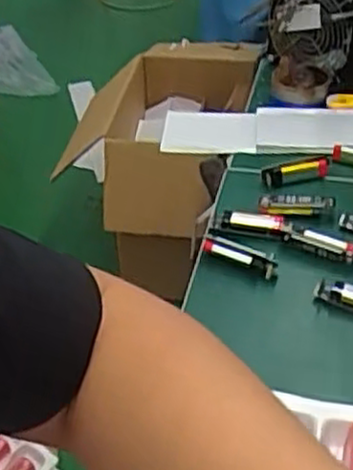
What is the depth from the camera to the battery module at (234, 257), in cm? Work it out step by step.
Edge pixels: (202, 238), (277, 272)
Actual size across the view: about 6.8 cm
Apparent size = sqrt((277 - 202)^2 + (272 - 238)^2) = 82 px
Focal length: about 740 px
Depth = focal length * actual size / apparent size = 740 * 6.8 / 82 = 61.4 cm
